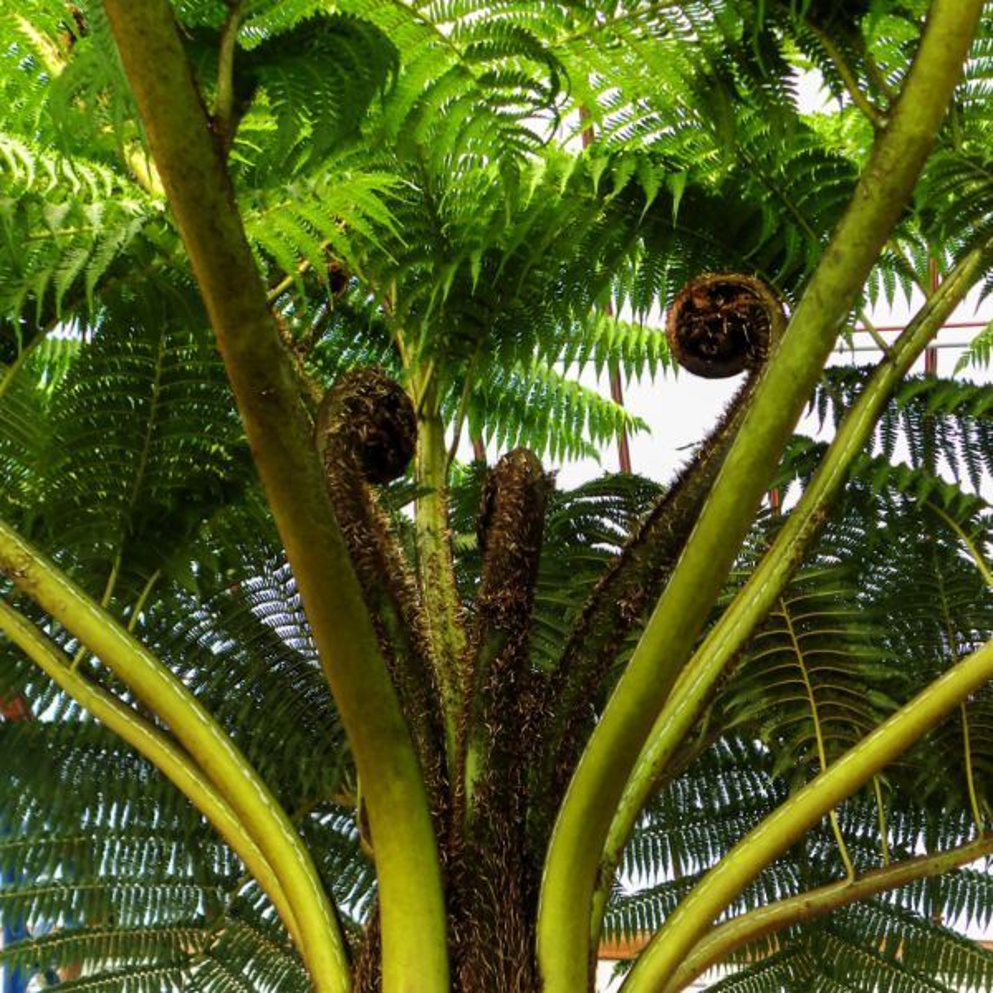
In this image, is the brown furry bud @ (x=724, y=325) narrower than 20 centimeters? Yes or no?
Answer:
yes
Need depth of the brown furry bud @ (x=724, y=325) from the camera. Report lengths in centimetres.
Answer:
147 centimeters
